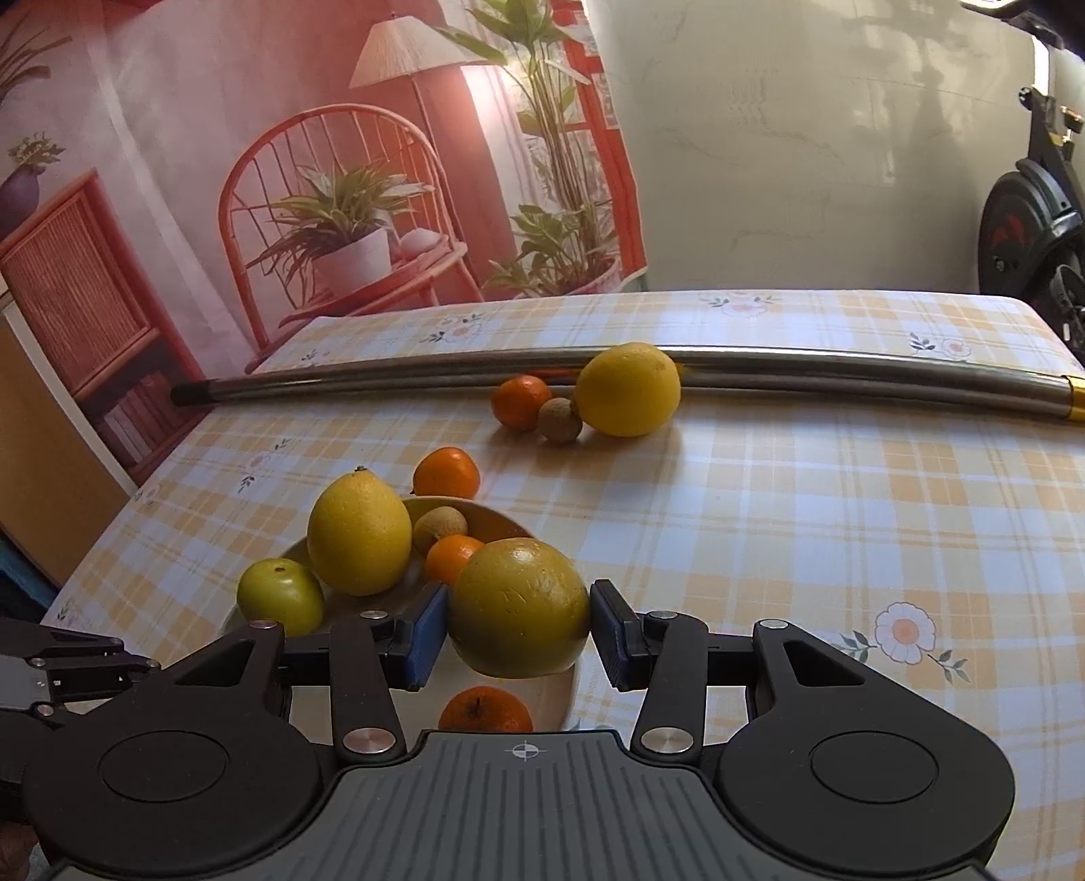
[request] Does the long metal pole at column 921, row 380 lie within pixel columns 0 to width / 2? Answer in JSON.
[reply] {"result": "no"}
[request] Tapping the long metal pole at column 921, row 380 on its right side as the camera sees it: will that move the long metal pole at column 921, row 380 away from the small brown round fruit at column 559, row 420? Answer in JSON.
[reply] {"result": "no"}
